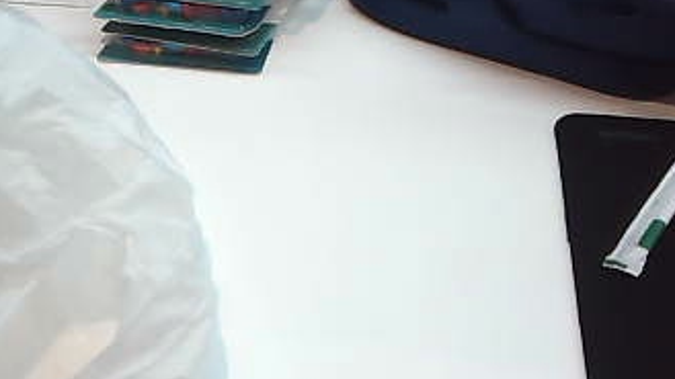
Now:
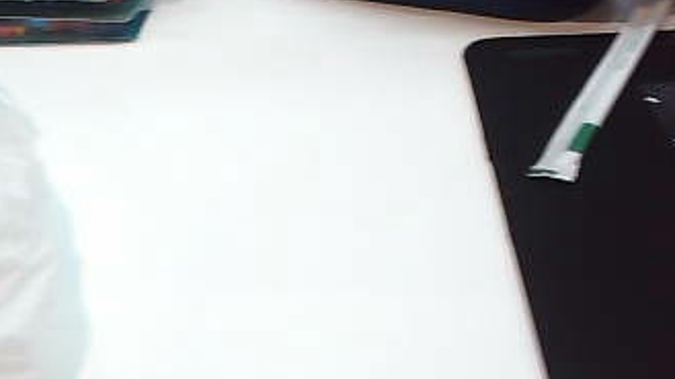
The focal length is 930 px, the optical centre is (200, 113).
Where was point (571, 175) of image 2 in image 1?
[638, 270]
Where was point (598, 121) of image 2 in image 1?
[666, 218]
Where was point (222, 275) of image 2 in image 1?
[335, 324]
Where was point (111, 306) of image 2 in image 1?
[244, 340]
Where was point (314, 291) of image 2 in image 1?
[411, 349]
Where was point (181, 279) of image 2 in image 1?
[301, 323]
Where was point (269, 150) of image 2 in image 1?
[377, 205]
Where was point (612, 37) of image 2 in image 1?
out of view
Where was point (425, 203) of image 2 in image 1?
[509, 277]
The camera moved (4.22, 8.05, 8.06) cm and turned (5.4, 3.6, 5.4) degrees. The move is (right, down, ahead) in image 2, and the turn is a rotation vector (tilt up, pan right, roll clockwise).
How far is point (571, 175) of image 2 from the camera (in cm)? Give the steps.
Same point in image 1: (638, 270)
Lens distortion: small
Without the rotation = (638, 270) rotated by (-5.4, -3.6, -5.4) degrees = (592, 317)
Shift in y = 317 - 175 = 142 px
Pixels from centre = 317 - 113 = 204 px
Depth = (focal length * move down - pixels from centre * move ahead) / shift = (930 * 8.05 - 204 * 8.06) / 142 = (7486.5 - 1644.24) / 142 = 5842.26 / 142 = 41.1 cm
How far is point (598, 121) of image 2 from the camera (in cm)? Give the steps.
Same point in image 1: (666, 218)
Lens distortion: small
Without the rotation = (666, 218) rotated by (-5.4, -3.6, -5.4) degrees = (612, 262)
Shift in y = 262 - 121 = 141 px
Pixels from centre = 262 - 113 = 149 px
Depth = (focal length * move down - pixels from centre * move ahead) / shift = (930 * 8.05 - 149 * 8.06) / 141 = (7486.5 - 1200.94) / 141 = 6285.56 / 141 = 44.6 cm
